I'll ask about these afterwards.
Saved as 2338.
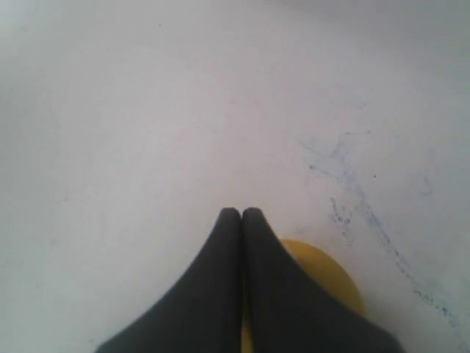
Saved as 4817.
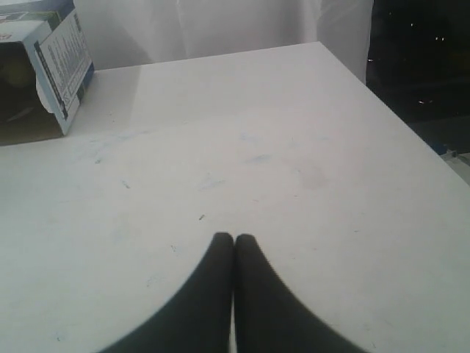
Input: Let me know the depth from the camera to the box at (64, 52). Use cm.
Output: About 52.2 centimetres.
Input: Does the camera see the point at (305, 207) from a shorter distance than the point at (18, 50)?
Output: Yes.
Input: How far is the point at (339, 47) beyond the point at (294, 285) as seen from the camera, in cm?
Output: About 46.0 centimetres.
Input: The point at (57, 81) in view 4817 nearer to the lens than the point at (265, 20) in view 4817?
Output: Yes.
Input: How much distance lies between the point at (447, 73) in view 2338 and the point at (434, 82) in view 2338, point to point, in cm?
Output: About 0.8 centimetres.
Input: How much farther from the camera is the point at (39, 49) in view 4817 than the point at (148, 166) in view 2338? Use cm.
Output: 24.8 centimetres.
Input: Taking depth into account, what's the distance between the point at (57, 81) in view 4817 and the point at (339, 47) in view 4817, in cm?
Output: About 53.4 centimetres.
